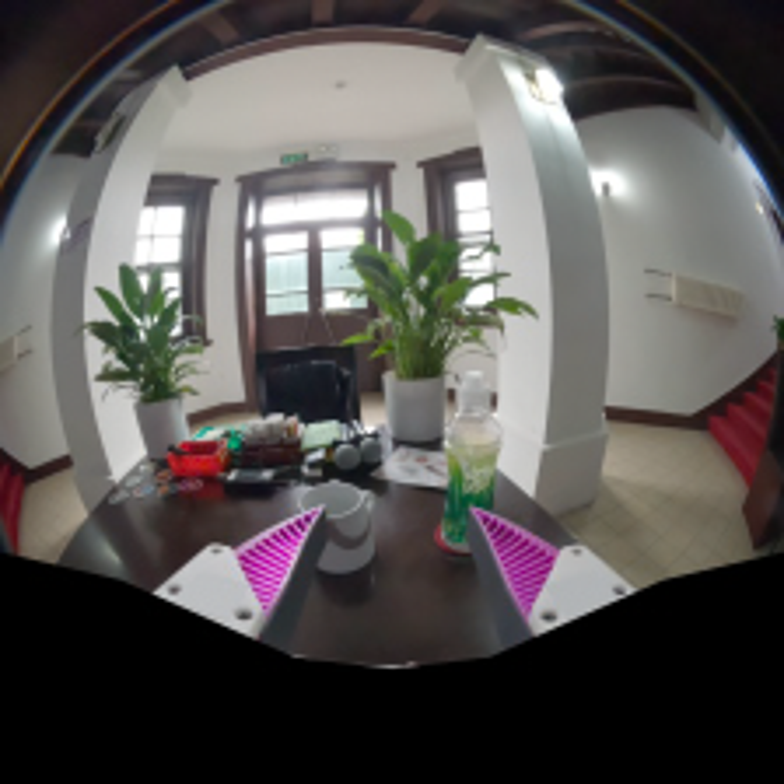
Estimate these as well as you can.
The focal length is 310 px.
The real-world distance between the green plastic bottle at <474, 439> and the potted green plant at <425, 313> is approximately 461 mm.
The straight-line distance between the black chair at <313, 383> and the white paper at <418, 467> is 665 mm.
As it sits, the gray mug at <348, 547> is 91 mm tall.
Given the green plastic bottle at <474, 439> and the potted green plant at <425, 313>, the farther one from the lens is the potted green plant.
